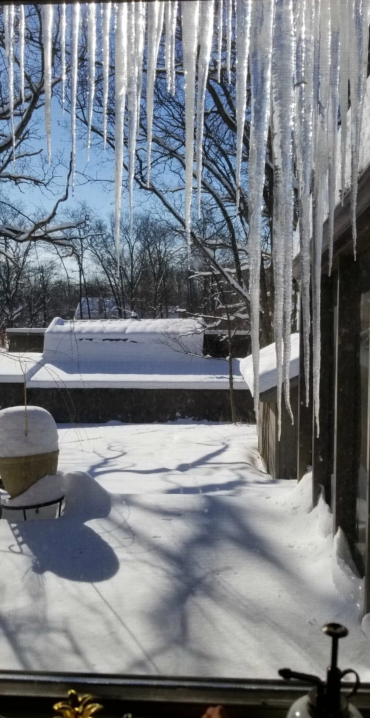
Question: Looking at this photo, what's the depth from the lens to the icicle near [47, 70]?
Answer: Maybe 200.5 cm.

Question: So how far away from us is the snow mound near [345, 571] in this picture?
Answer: Around 282.1 cm.

